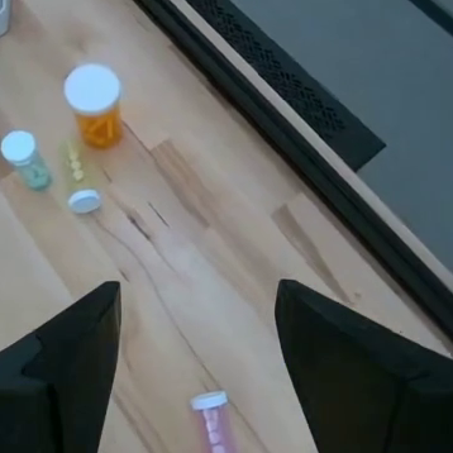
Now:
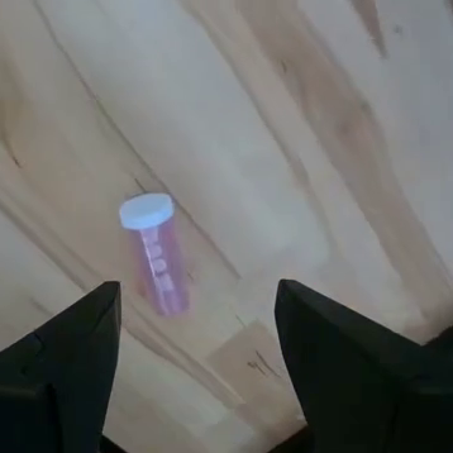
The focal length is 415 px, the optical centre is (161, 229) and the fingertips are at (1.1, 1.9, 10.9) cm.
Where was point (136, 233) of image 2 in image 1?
[201, 413]
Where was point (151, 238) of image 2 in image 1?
[212, 417]
